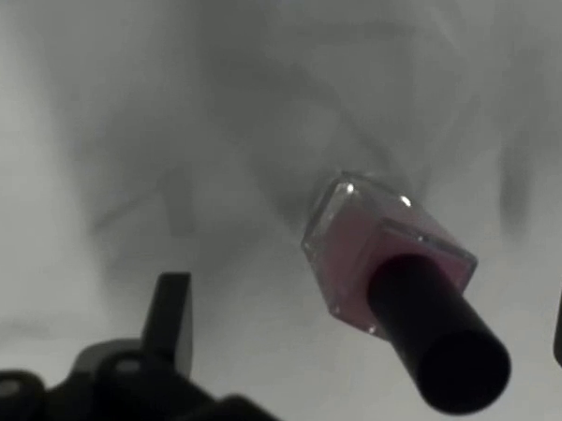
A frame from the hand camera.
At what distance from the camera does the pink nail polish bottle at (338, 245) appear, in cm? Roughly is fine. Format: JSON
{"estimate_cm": 17}

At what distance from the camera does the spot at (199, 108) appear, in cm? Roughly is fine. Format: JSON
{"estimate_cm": 18}

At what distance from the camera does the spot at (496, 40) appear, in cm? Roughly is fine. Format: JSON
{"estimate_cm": 19}

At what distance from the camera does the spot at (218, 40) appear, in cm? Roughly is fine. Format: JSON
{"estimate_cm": 18}

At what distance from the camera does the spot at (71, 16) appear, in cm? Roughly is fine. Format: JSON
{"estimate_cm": 17}

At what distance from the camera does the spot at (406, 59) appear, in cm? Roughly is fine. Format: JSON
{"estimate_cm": 19}

